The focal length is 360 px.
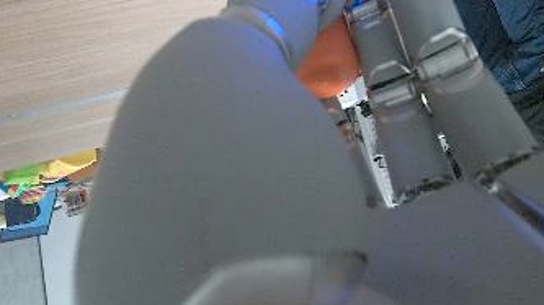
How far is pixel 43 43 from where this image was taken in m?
0.307

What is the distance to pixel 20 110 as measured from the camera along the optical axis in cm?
43.1

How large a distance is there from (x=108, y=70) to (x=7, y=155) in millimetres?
330

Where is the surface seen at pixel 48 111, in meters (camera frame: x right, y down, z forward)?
(-0.291, -0.050, 0.461)

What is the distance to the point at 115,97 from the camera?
0.474 m

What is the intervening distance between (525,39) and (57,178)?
5.121ft

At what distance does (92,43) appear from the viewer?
33.0 cm

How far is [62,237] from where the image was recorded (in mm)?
2320

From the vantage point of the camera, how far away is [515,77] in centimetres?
135.5

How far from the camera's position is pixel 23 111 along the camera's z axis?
0.439m

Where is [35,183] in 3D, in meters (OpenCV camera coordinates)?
(-0.573, 0.066, 0.872)

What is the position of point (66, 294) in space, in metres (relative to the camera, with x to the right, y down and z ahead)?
(-1.262, 0.788, 2.272)

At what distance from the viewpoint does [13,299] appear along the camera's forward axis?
1955 mm

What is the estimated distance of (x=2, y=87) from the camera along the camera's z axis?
0.362m

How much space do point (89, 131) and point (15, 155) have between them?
5.37 inches
